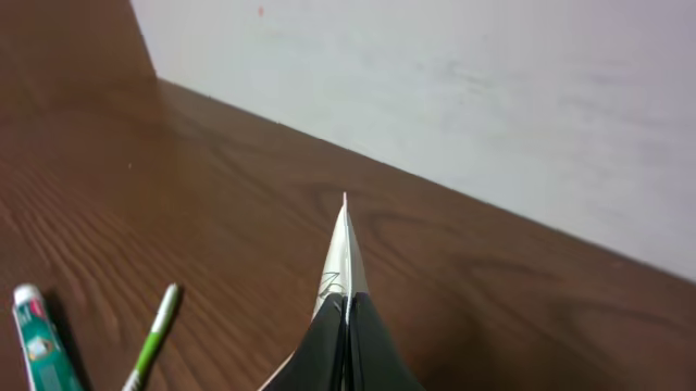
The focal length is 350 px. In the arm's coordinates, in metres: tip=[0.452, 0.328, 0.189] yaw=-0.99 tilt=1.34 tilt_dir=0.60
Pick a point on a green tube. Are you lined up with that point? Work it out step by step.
Green tube: at (47, 360)
Going straight down, the gripper lands: below the picture
Error right in the picture ≈ -0.239 m
Error up in the picture ≈ 0.078 m
Picture right, in the arm's axes = (cos(yaw), sin(yaw)) = (cos(-0.99), sin(-0.99)) = (0.549, -0.836)
Picture up, in the arm's axes = (-sin(yaw), cos(yaw)) = (0.836, 0.549)
Move = error right × picture right + error up × picture up = -0.239 × (0.549, -0.836) + 0.078 × (0.836, 0.549) = (-0.066, 0.243) m
Target = tip + move = (0.452, 0.328) + (-0.066, 0.243) = (0.386, 0.571) m
Length of the move = √((-0.066)² + 0.243²) = 0.252 m
Lined up (within 0.02 m)? 0.252 ≥ 0.02, so no
